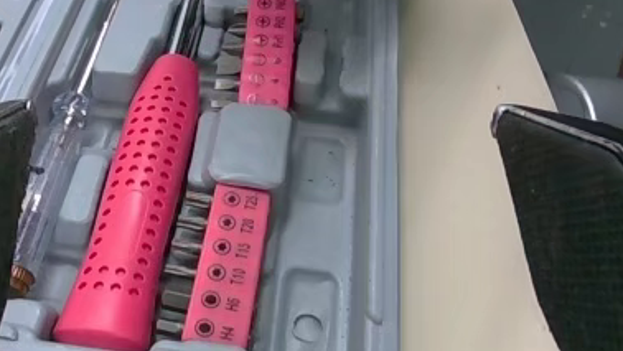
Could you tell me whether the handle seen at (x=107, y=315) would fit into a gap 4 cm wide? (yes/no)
yes

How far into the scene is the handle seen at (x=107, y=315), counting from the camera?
approx. 15.0 cm

